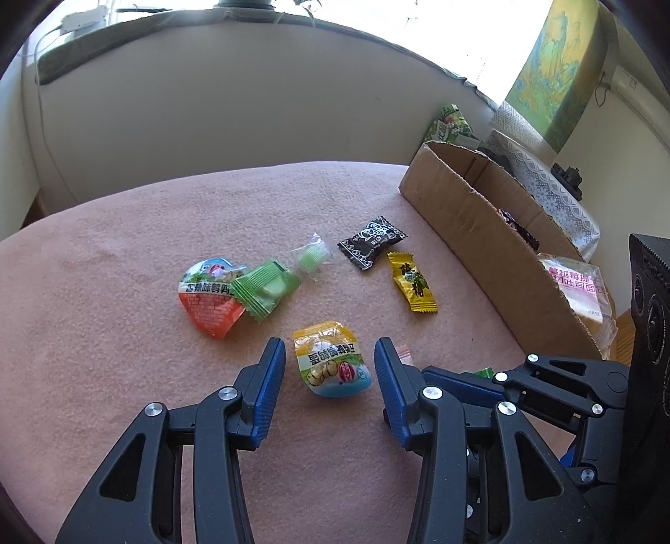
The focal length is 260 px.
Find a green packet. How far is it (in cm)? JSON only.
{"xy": [259, 291], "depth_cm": 12.8}
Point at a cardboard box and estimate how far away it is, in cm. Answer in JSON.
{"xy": [457, 189], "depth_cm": 18.4}
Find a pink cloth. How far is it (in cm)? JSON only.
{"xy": [108, 286], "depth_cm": 11.4}
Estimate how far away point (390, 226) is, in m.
0.197
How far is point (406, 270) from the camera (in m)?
0.174
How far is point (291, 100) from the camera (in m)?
0.501
